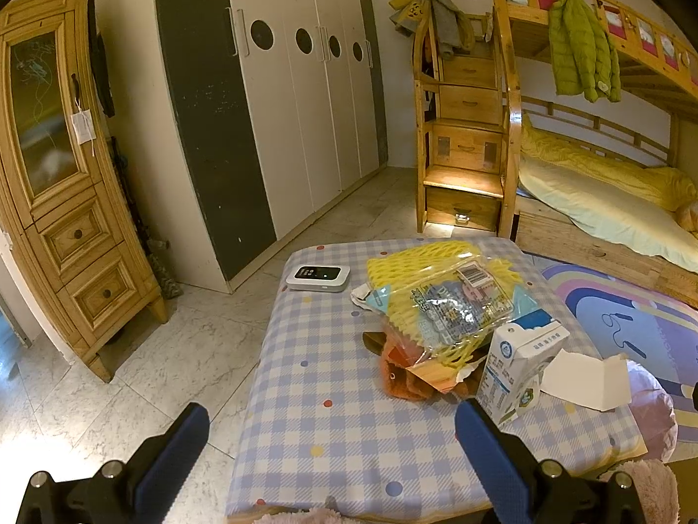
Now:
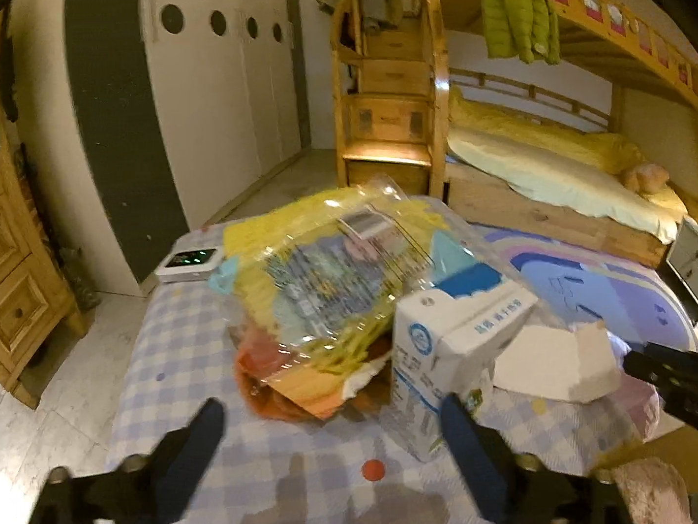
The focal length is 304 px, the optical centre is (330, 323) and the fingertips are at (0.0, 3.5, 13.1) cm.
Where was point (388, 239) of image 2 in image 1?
[488, 288]
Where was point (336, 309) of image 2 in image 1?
[457, 328]
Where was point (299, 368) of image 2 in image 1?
[432, 362]
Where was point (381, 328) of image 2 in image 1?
[480, 343]
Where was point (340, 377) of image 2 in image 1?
[455, 369]
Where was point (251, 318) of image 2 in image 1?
[395, 328]
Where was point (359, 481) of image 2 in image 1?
[453, 442]
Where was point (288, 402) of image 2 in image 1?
[418, 384]
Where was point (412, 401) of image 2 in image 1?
[495, 387]
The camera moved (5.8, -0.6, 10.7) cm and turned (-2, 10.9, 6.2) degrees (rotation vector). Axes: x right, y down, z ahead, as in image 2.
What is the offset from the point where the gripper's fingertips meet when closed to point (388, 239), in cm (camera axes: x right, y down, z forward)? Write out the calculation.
In image 1: (488, 288)
Lens distortion: too large to triangulate
Depth ≈ 16.6 cm
Right of the camera ≈ 3.3 cm
Down from the camera ≈ -4.8 cm
From the fingertips = (right, down, depth) - fingertips = (3.3, -4.8, 16.6) - (0.0, 3.5, 13.1) = (3.3, -8.3, 3.5) cm
Between the fingers? no
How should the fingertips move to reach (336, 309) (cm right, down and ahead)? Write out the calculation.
In image 1: (457, 328)
Lens distortion: too large to triangulate
Depth ≈ 16.0 cm
Right of the camera = (x - centre x) · depth / focal length = (336 - 330) · 16.0 / 304 = 0.3 cm
Down from the camera = (y - centre y) · depth / focal length = (309 - 323) · 16.0 / 304 = -0.7 cm
From the fingertips = (right, down, depth) - fingertips = (0.3, -0.7, 16.0) - (0.0, 3.5, 13.1) = (0.3, -4.2, 2.9) cm
Between the fingers? no
